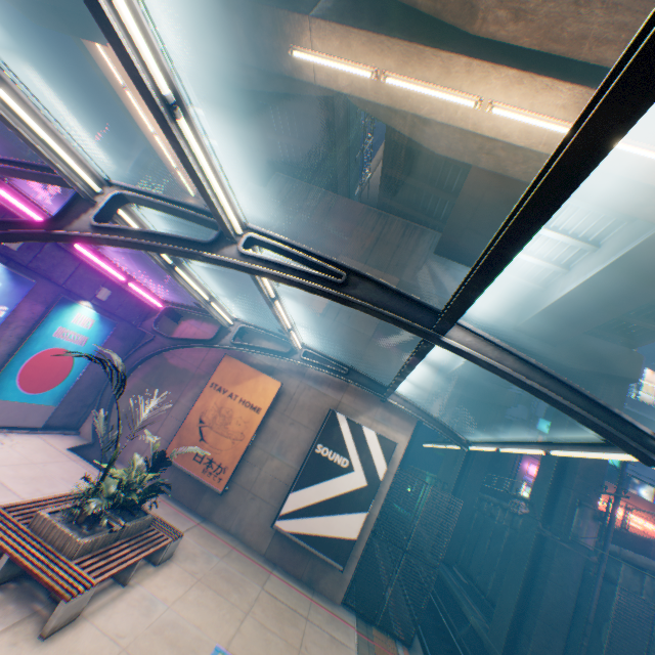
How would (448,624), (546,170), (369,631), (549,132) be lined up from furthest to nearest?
1. (448,624)
2. (369,631)
3. (549,132)
4. (546,170)

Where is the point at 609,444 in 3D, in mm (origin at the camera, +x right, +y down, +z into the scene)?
(4355, 1810, 5059)

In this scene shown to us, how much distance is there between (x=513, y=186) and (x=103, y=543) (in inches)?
555

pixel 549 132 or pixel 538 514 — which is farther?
pixel 538 514

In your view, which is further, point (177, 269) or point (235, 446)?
point (235, 446)

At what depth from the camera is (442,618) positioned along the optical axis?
17375 millimetres

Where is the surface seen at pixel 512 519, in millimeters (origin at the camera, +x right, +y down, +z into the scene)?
(12850, 13348, 22781)

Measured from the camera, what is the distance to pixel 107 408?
12.0 meters

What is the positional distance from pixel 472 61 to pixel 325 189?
455 inches

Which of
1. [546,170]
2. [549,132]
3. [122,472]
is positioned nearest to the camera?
[546,170]

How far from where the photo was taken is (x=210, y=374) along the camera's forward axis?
13852mm

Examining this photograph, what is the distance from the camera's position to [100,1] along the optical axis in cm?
247

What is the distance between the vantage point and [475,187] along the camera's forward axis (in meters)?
10.9

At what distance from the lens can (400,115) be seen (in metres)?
9.35

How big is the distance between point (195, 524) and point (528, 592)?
14983 mm

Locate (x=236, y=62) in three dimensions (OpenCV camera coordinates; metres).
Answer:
(-2.79, -8.14, 10.08)

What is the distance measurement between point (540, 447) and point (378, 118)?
9893mm

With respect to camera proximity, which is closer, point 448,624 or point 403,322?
point 403,322

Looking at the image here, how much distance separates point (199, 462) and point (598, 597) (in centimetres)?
1787

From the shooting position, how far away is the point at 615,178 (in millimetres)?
7797

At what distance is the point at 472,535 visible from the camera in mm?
27281

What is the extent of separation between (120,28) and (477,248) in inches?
520

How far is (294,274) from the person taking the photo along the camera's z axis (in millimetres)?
5234
